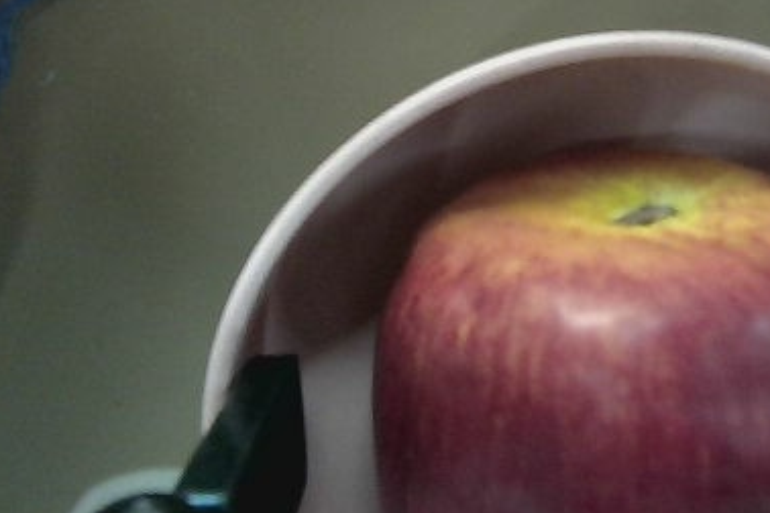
[INFO] end effector aim correction toward the apple: right by 0.4 centimeters, up by 1.8 centimeters
[INFO] end effector aim correction toward the bowl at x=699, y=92: right by 2.0 centimeters, up by 4.7 centimeters
[INFO] the bowl observed depth: 16.8 centimeters
